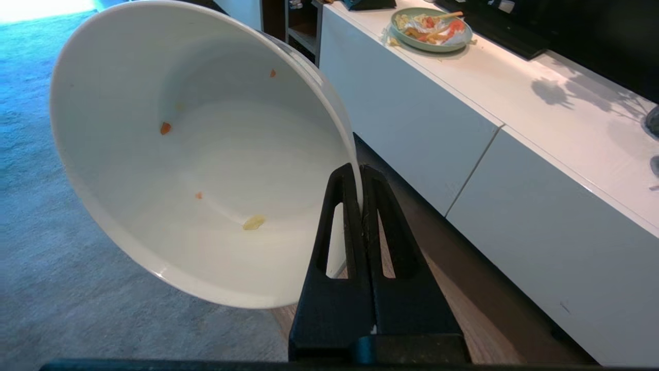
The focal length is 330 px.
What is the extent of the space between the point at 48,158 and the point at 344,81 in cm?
91.5

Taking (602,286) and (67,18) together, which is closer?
(602,286)

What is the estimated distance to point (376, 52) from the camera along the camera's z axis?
794mm

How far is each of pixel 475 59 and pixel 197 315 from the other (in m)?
0.862

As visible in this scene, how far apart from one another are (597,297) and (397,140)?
0.527 meters

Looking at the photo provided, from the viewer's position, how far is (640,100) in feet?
2.323

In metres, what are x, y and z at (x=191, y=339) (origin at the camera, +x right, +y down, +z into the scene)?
(-0.298, 0.328, 0.707)

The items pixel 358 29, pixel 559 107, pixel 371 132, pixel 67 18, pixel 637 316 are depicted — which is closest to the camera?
pixel 637 316

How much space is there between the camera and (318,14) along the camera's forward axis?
0.915 metres

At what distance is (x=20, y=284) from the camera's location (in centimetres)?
74.7

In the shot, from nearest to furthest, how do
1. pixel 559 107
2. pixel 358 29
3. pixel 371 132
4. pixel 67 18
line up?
pixel 559 107 → pixel 358 29 → pixel 371 132 → pixel 67 18

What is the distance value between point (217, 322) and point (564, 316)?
28.91 inches

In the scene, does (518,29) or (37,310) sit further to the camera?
(518,29)

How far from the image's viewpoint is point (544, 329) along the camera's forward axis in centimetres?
80.6

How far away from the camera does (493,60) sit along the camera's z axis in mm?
769

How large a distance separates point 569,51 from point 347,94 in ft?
1.854

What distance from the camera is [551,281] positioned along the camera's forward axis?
65.7 cm

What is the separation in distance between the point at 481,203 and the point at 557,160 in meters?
0.186

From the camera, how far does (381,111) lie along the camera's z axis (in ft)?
2.864

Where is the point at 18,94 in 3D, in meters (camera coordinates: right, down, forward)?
(-1.095, -0.324, 1.154)

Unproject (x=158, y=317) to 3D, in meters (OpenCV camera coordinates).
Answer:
(-0.381, 0.289, 0.730)

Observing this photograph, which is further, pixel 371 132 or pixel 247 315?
pixel 371 132

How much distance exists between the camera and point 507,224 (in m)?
0.689
